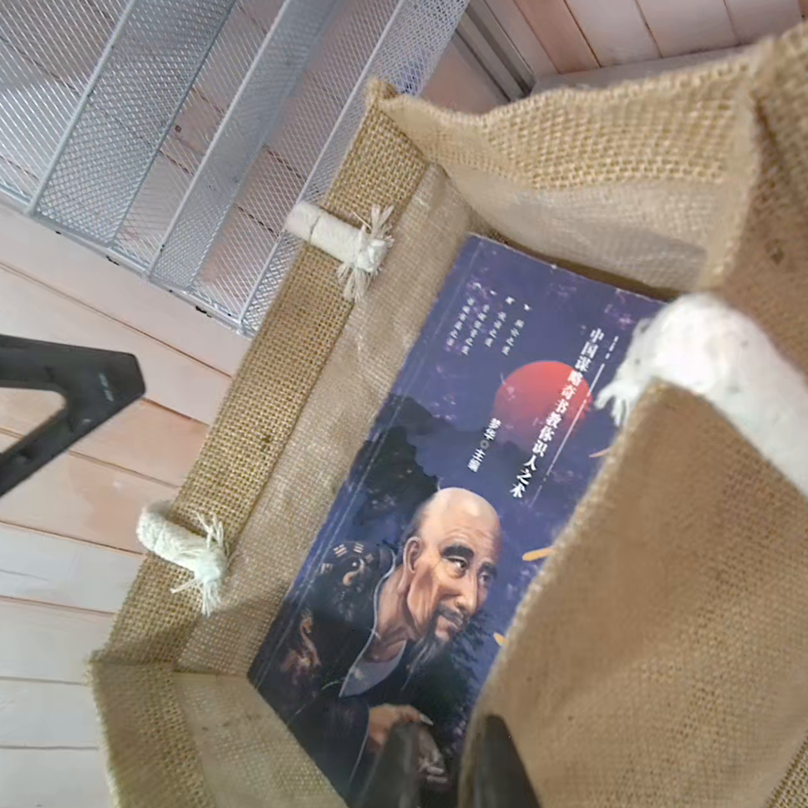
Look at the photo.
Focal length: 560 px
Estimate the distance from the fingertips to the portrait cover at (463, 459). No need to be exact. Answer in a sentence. The Euclidean distance from the gripper fingertips to the portrait cover at (463, 459) is 12 centimeters.
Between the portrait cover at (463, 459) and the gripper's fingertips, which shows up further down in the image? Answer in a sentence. The gripper's fingertips are further down in the image.
